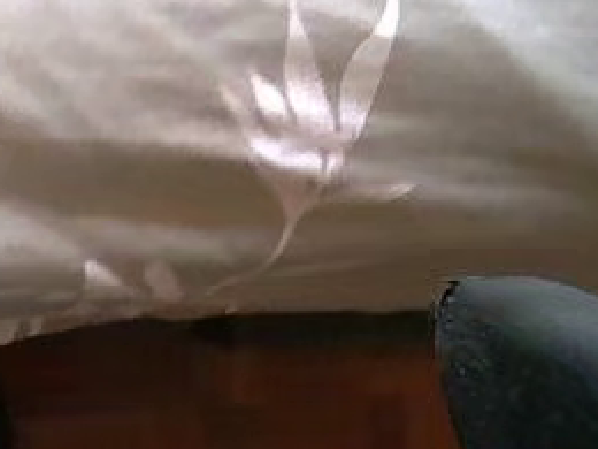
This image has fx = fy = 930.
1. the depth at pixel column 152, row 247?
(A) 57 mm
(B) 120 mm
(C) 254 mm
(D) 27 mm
(C)
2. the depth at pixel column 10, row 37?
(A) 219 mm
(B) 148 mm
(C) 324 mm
(A)
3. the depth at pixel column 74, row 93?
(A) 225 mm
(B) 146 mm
(A)
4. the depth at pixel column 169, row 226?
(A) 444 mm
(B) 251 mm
(B)
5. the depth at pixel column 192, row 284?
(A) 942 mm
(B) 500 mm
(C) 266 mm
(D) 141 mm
(C)
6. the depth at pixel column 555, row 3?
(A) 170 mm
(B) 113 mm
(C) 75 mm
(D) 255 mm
(D)
